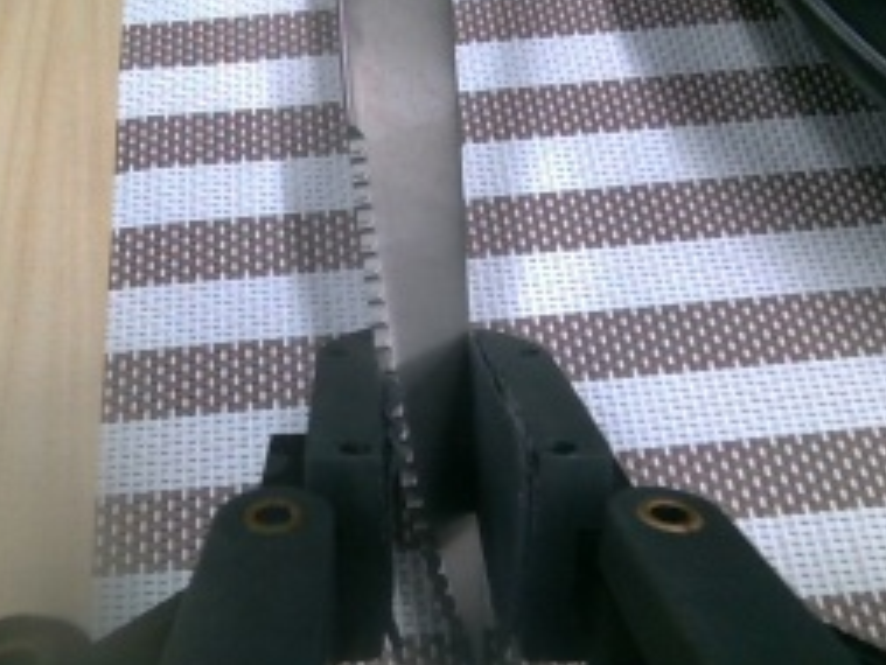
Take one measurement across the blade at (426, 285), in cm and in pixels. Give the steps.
True size ≈ 1.2 cm
Edges: (370, 290), (465, 282)
Apparent size = sqrt((465 - 370)^2 + (290 - 282)^2) = 95 px
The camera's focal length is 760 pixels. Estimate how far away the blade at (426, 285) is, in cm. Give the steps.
Distance = focal length * true size / apparent size = 760 * 1.2 / 95 = 9.6 cm
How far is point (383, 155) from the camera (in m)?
0.10
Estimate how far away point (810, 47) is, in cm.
13.8
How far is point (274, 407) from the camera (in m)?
0.12
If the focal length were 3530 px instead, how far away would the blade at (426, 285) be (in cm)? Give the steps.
Distance = focal length * true size / apparent size = 3530 * 1.2 / 95 = 44.6 cm
